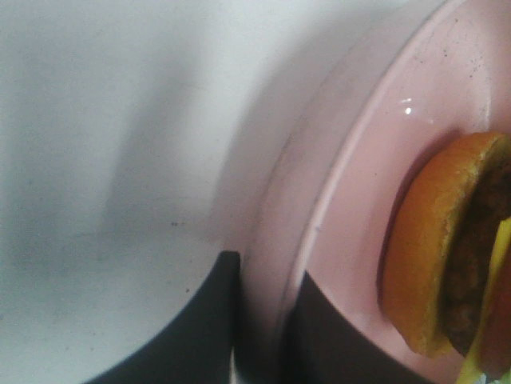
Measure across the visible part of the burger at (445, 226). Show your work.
True size ≈ 7.9 cm
Endpoints: (445, 147), (445, 352)
Apparent size = 352 − 147 = 205 px
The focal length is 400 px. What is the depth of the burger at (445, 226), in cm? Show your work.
Depth = focal length × true size / apparent size = 400 × 7.9 / 205 = 15.4 cm
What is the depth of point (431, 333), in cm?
15.0
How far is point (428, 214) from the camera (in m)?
0.151
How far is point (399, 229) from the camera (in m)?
0.157
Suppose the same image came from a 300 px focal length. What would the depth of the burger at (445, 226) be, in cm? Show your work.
Depth = focal length × true size / apparent size = 300 × 7.9 / 205 = 11.6 cm
